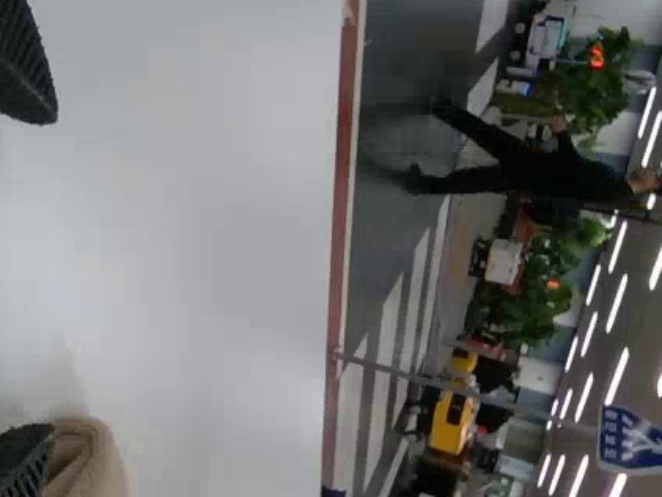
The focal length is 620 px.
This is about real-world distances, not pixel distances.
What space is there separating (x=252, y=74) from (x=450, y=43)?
4937 millimetres

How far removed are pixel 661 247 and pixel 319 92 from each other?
8031mm

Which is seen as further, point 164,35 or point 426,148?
point 426,148

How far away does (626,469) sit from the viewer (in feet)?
9.624

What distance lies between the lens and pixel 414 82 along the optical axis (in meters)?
4.238

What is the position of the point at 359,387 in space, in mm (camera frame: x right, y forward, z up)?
(214, 4735, -1073)

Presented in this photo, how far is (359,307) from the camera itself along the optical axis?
4.218 metres

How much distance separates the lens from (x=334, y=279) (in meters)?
3.552

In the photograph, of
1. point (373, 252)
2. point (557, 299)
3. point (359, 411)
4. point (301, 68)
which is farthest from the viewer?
point (557, 299)

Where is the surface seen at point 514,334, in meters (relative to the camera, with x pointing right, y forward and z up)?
(2.954, 10.060, -1.388)

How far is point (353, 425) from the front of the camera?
485.6 centimetres

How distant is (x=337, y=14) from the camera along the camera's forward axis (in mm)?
517

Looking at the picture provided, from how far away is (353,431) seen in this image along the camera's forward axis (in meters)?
4.897

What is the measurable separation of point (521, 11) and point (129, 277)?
9086mm

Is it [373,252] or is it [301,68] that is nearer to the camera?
[301,68]

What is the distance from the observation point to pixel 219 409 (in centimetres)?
47.1

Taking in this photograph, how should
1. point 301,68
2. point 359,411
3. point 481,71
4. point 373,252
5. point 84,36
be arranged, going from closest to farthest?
point 84,36
point 301,68
point 373,252
point 359,411
point 481,71

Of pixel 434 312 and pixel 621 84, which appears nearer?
pixel 434 312

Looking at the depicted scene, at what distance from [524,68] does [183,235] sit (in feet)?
28.842

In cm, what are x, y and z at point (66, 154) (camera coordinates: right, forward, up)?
(-11.6, 26.7, 4.1)

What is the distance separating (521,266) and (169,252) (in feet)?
33.663

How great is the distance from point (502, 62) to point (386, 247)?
4.539 meters

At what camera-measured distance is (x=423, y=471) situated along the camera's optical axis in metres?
8.908
